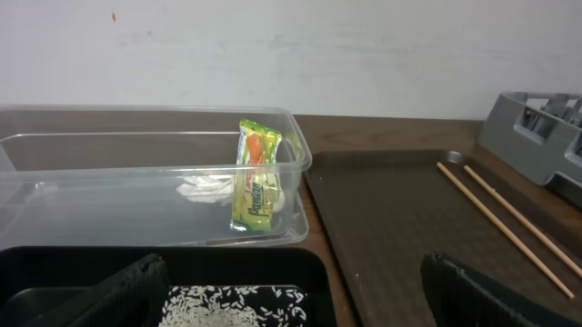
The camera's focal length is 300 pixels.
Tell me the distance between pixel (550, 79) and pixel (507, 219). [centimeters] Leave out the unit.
48.2
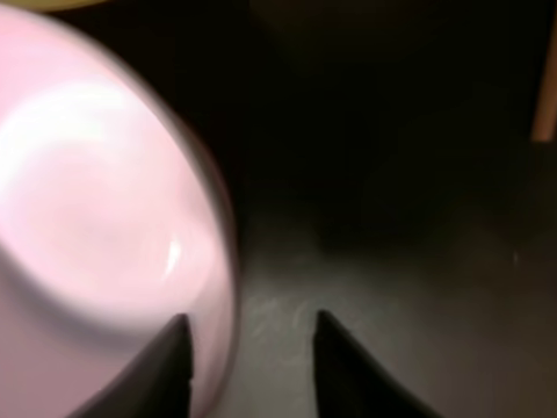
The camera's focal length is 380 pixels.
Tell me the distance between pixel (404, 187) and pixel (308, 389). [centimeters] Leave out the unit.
7.5
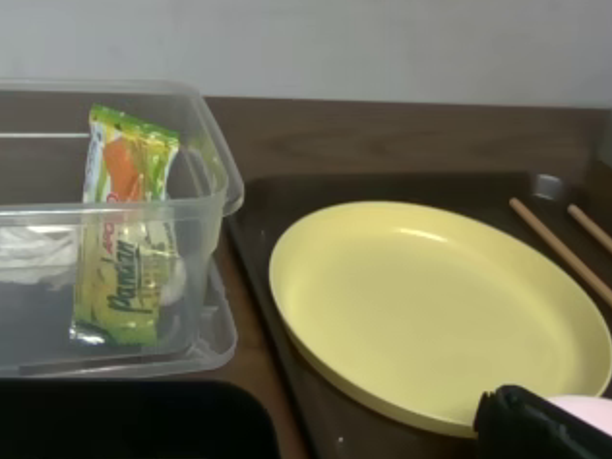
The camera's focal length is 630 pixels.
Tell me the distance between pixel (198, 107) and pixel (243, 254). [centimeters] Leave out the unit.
9.9
